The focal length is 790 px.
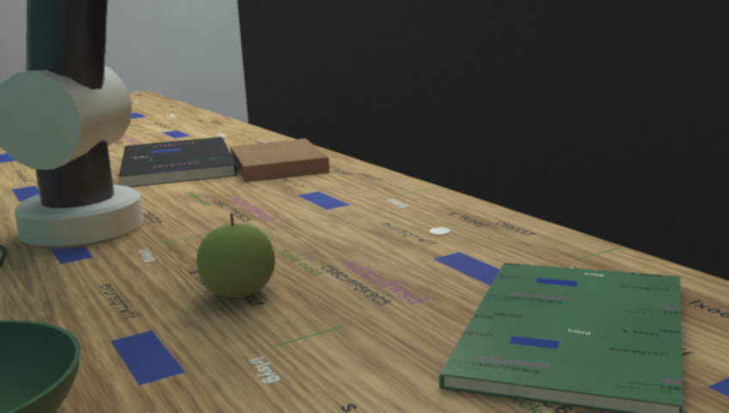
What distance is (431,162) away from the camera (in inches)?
56.06

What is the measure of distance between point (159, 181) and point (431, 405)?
0.655 metres

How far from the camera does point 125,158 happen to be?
43.52 inches

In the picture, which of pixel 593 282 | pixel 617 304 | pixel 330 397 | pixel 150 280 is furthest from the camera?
pixel 150 280

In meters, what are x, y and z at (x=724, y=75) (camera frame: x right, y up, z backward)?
(0.403, 0.147, -0.882)

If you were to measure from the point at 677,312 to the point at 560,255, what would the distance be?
0.514 ft

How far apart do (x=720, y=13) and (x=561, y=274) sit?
17.34 inches

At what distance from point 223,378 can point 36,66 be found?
0.414 m

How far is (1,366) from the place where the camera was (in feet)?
1.619

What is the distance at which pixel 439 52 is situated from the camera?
4.402 feet

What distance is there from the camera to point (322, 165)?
3.359 ft

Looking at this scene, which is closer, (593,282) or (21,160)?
(593,282)

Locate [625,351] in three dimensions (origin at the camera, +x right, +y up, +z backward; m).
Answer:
(0.161, -0.089, -0.486)

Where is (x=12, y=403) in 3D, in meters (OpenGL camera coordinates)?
(-0.211, -0.118, -0.472)

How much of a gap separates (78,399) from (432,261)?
1.049ft

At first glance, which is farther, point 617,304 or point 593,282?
point 593,282

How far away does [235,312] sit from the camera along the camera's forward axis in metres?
0.600

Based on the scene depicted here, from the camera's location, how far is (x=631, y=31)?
983 mm

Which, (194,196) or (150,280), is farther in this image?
(194,196)

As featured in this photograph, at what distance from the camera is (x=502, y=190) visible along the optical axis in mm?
1261

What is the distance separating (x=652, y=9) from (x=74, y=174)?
2.256ft

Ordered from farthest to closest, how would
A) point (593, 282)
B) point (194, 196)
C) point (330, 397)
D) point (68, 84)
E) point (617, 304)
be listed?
point (194, 196) > point (68, 84) > point (593, 282) > point (617, 304) > point (330, 397)

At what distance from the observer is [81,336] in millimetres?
571
